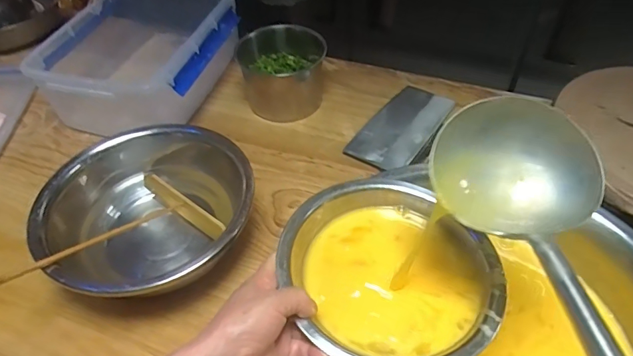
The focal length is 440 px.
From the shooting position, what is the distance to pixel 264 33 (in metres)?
0.799

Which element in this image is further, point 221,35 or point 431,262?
point 221,35

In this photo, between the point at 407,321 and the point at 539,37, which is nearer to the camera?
the point at 407,321

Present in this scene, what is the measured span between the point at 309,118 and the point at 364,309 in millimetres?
482

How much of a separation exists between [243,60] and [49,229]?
0.419 m

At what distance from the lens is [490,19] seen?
1665 millimetres

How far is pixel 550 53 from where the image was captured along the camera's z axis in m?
1.482

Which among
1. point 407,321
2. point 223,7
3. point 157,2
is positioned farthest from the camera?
point 157,2

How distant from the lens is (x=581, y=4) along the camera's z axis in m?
1.357

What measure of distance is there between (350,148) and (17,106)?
69.1 cm

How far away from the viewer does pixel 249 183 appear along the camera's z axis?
589 mm

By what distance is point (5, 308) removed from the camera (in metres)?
0.582

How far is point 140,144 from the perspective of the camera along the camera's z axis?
655 mm

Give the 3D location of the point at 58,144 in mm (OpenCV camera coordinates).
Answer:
(-472, -61, 816)

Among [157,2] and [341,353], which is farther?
[157,2]

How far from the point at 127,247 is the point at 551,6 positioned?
1.417 m

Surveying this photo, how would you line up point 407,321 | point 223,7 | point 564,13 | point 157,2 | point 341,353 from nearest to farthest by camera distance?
point 341,353
point 407,321
point 223,7
point 157,2
point 564,13

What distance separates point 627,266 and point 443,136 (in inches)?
11.82

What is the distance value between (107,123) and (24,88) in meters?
0.165

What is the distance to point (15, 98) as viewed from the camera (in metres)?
0.899

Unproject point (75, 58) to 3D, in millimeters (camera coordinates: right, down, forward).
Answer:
(-472, -234, 873)

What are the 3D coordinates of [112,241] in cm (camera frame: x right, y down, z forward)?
(-27.8, 8.6, 60.5)

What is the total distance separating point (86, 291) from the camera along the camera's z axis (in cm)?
48.1
